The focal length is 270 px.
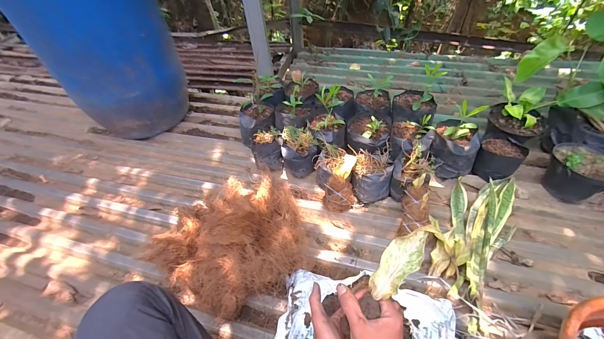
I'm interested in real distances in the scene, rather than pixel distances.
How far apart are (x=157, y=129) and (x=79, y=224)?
466 millimetres

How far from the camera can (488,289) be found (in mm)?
736

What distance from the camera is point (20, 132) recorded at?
1258 mm

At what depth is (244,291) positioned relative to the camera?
2.209ft

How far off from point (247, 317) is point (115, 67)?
3.200 ft

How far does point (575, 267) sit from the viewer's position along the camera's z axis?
2.455 feet

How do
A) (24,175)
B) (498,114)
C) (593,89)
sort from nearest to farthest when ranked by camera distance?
(593,89)
(498,114)
(24,175)

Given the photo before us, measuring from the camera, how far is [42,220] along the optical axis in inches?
37.79

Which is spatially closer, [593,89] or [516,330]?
[516,330]

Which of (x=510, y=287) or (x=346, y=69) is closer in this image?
(x=510, y=287)

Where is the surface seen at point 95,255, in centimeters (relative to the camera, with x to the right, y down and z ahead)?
(-63.9, 26.6, 84.1)

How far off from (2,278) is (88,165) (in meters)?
0.460

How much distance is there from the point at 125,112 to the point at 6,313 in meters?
0.732

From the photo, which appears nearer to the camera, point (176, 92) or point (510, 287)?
point (510, 287)

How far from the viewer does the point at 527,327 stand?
0.656 m

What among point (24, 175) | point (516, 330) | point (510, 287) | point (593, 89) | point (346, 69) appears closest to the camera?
point (516, 330)

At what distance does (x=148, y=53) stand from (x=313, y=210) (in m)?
0.830

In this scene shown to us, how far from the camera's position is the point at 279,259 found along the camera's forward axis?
705 mm

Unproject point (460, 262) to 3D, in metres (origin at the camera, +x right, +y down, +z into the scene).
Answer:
(0.422, 0.248, 0.726)

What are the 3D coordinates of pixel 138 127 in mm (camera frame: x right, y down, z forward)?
(-693, -179, 1156)

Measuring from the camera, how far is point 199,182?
3.398ft

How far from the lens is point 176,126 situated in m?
1.248

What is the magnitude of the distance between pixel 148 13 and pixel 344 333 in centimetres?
115.9
